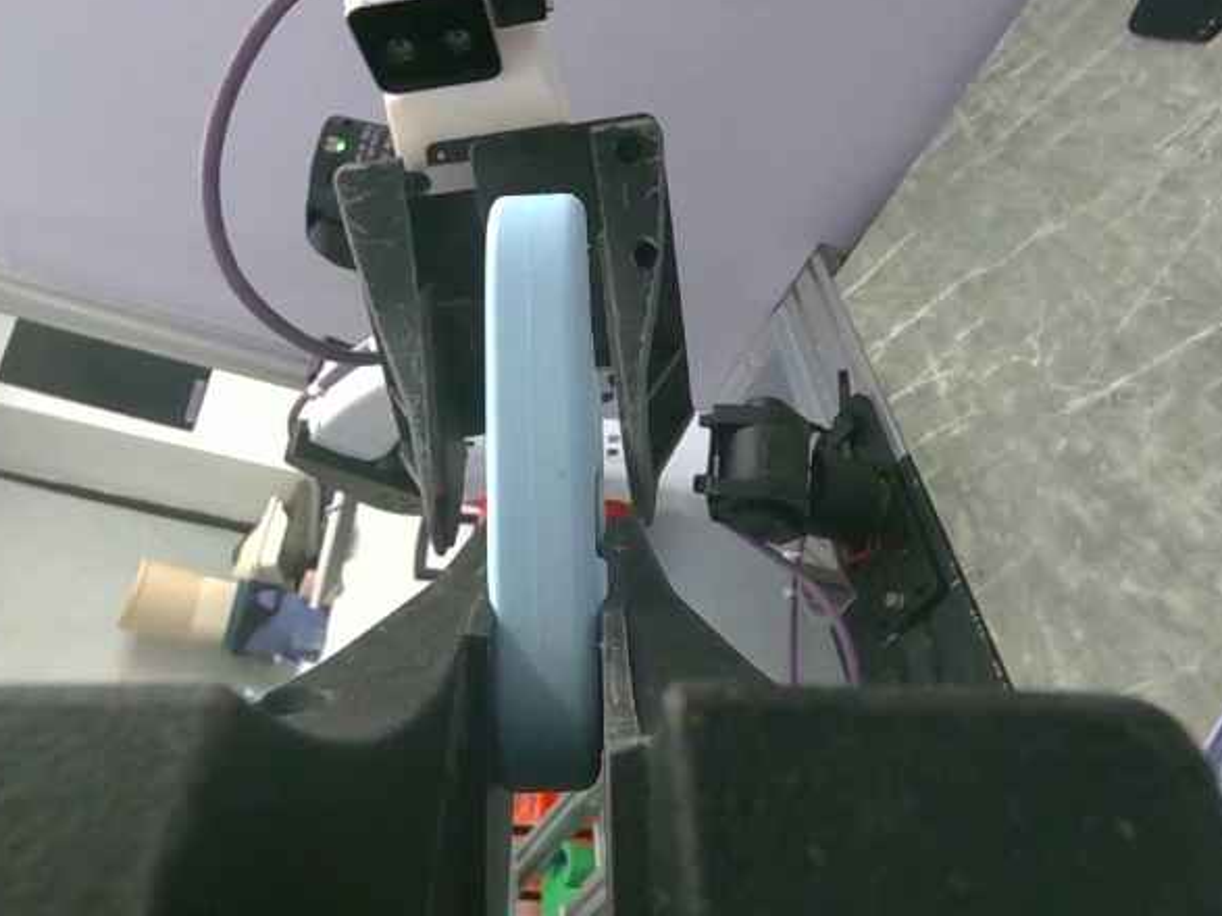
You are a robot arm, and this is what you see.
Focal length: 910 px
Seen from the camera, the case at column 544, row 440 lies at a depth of 11 cm.
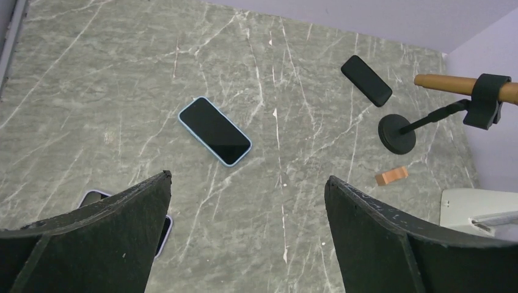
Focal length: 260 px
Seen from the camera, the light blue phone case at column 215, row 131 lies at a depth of 53 cm.
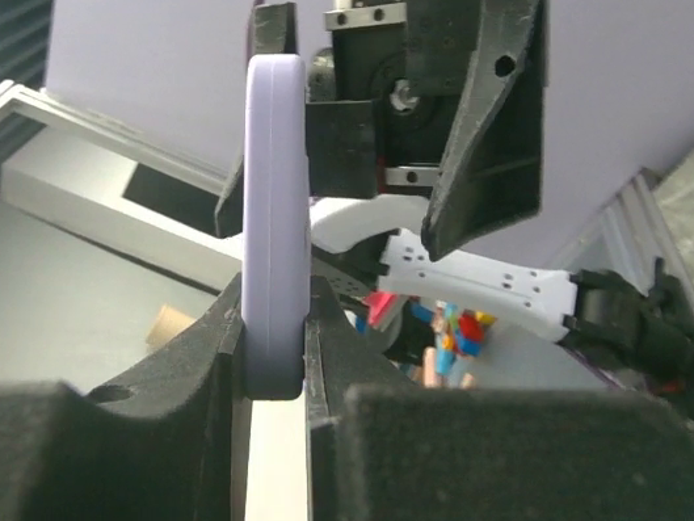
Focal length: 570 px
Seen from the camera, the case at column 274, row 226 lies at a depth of 12 cm.
